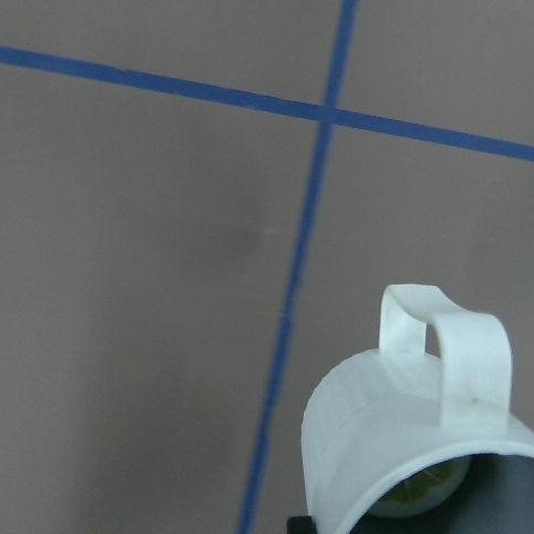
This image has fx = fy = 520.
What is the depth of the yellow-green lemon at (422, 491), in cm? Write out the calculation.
Actual size ≈ 4.0 cm
Endpoints: (375, 515), (469, 469)
Size in pixels = √((469 - 375)² + (515 - 469)²) = 105 px
Depth = focal length · actual size / size in pixels = 520 · 4.0 / 105 = 19.8 cm
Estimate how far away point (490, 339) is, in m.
0.14
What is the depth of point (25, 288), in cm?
33.2
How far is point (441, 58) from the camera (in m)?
0.34
